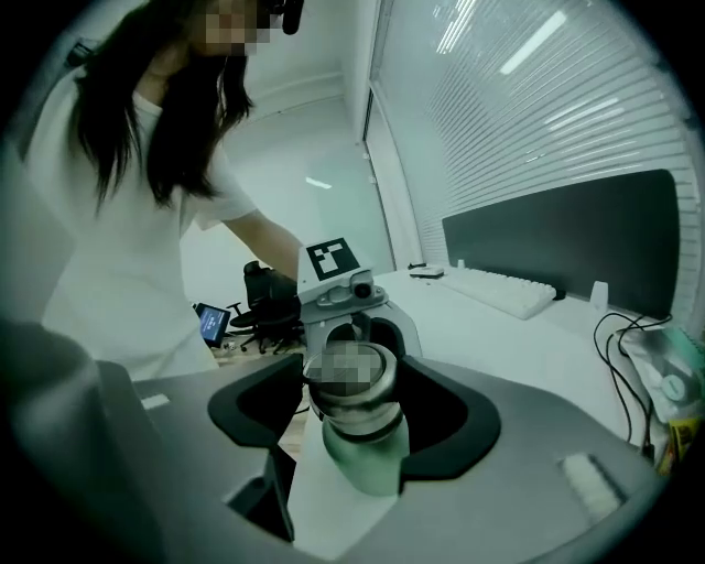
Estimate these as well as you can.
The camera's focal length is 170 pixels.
- If I'm looking through this camera, how far away is the lid at <349, 381>? I need it in metres.
- 0.09 m
- What distance is pixel <275, 197> from the camera at? I need it in metres.
- 2.01 m
- Pixel <313, 156> is how far from the camera? I need it in metres.
- 1.92 m
- What depth does the camera see pixel <202, 241> at? I need it in metres.
- 2.19 m
